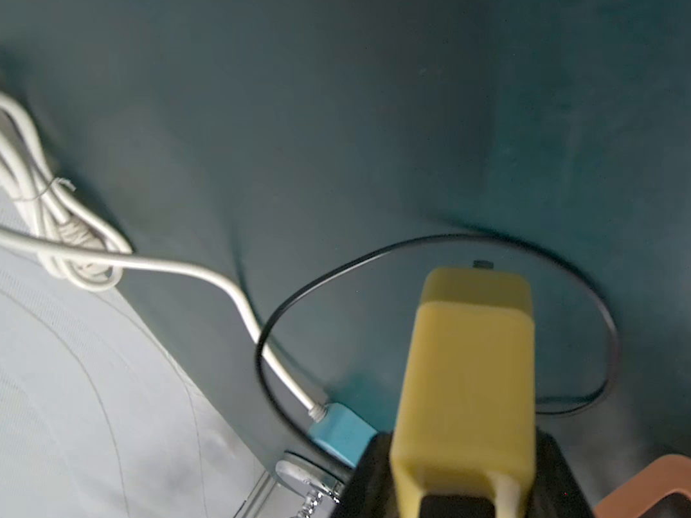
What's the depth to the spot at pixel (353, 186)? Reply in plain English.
It's roughly 17.9 cm from the lens.
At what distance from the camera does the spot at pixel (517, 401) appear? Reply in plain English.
Maybe 7.5 cm.
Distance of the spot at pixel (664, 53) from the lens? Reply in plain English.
Depth: 8.0 cm.
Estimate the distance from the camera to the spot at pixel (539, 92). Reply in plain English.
Approximately 10.5 cm.
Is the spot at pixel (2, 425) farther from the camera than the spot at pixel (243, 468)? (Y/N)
N.
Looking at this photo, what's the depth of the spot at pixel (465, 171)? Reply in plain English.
The depth is 13.8 cm.
